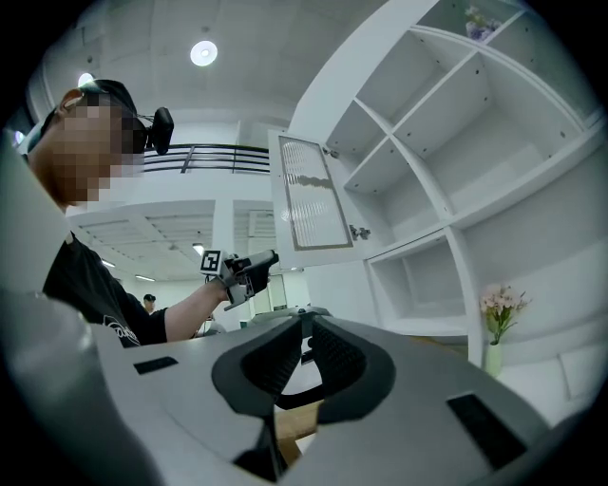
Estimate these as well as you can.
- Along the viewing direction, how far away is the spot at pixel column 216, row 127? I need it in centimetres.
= 262.4
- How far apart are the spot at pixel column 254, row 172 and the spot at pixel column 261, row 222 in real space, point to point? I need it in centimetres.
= 93.4
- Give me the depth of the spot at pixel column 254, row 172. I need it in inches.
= 89.3
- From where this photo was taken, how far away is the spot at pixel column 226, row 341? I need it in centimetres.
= 6.2
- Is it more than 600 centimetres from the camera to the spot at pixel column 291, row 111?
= no
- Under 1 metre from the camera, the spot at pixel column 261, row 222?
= no
